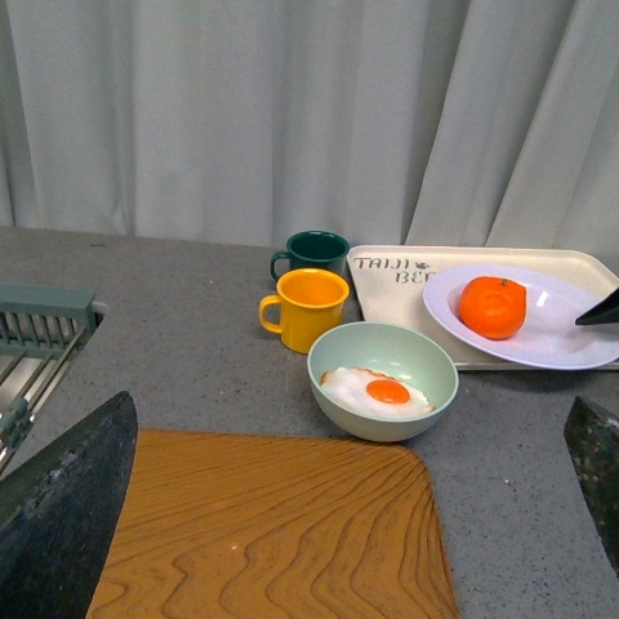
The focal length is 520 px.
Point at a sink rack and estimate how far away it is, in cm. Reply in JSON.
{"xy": [7, 342], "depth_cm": 64.7}
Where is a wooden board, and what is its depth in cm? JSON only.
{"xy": [262, 528], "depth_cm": 36.9}
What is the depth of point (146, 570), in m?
0.338
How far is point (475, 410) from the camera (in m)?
0.501
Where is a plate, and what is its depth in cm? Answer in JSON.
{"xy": [551, 342], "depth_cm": 59.4}
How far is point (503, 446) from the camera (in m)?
0.463
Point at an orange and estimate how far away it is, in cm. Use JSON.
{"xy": [494, 302], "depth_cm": 56.5}
